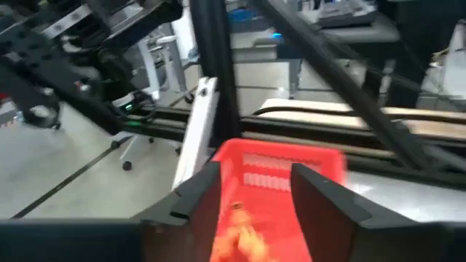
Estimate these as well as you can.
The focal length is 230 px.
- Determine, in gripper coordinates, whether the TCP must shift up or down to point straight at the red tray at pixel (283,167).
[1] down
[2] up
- [1] down
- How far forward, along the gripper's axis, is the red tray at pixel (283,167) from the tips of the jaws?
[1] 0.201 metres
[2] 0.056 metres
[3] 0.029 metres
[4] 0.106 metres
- [4] 0.106 metres
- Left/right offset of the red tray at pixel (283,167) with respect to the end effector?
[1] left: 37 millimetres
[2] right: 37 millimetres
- [2] right: 37 millimetres
